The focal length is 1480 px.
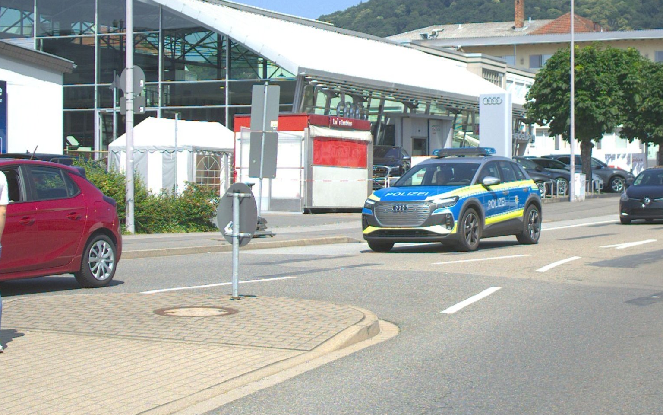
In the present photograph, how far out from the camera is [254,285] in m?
17.0

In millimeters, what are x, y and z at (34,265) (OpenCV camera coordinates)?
(-3069, 598, 15275)

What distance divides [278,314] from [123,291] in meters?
3.45

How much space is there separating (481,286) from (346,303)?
279cm

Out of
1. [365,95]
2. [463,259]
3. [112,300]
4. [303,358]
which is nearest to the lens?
[303,358]

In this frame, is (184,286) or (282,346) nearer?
(282,346)

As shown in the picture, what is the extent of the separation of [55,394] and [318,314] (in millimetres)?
4054

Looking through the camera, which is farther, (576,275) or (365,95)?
(365,95)

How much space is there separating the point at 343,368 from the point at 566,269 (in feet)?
34.4

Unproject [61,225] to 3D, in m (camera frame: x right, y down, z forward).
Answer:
(-2.86, 0.19, 15.62)

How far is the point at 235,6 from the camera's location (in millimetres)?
61518

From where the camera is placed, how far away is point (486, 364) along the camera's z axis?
36.7 feet

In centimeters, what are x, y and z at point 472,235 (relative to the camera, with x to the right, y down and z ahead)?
(233, 46, 2451)

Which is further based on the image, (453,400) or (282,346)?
(282,346)

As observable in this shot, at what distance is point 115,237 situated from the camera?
16516 millimetres

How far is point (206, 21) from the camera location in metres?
57.0

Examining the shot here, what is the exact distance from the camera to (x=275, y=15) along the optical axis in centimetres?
6572

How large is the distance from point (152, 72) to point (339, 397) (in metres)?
19.3

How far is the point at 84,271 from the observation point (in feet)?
52.5

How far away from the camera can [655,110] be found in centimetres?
7313

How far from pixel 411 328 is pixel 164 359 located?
2917 millimetres

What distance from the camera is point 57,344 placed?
11627 mm

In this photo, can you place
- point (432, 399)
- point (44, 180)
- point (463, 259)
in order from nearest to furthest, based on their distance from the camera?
1. point (432, 399)
2. point (44, 180)
3. point (463, 259)
